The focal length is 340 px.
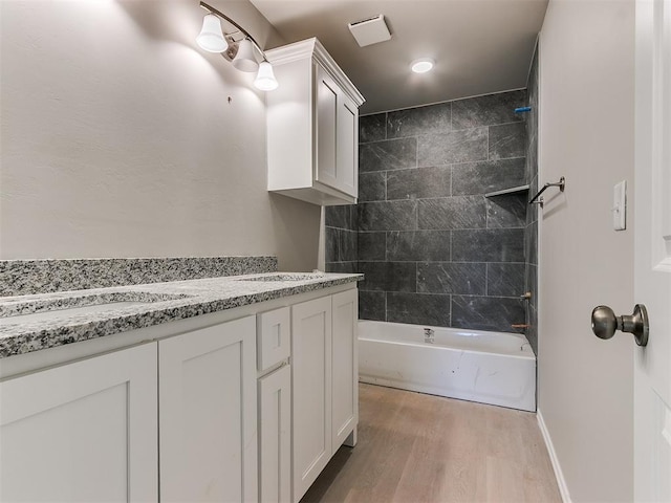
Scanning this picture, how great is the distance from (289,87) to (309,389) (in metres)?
1.55

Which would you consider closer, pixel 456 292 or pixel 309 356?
pixel 309 356

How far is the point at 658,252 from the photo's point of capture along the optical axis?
49cm

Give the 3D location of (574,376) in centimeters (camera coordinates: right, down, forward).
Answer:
(97, 51, 140)

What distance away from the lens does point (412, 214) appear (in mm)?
3307

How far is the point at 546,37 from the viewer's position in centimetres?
192

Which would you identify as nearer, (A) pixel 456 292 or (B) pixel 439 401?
(B) pixel 439 401

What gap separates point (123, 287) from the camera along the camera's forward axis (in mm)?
1173

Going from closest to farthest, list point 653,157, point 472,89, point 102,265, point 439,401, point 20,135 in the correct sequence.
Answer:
point 653,157 → point 20,135 → point 102,265 → point 439,401 → point 472,89

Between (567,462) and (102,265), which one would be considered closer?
(102,265)

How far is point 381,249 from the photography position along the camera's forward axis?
3438mm

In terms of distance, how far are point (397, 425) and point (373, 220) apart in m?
1.94

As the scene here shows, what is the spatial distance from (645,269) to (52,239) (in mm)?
1426

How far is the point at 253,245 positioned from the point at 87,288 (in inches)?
34.6

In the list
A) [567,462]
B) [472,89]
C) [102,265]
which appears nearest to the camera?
[102,265]

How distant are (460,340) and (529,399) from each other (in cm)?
78

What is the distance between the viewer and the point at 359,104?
2443mm

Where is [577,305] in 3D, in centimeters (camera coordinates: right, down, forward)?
(95, 21, 135)

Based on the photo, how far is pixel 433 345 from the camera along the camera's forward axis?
284cm

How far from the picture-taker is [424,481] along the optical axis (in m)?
1.59

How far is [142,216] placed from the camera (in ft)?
4.28

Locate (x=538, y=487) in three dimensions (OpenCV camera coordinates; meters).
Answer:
(0.91, 1.07, 1.55)

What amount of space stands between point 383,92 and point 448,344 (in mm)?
2284
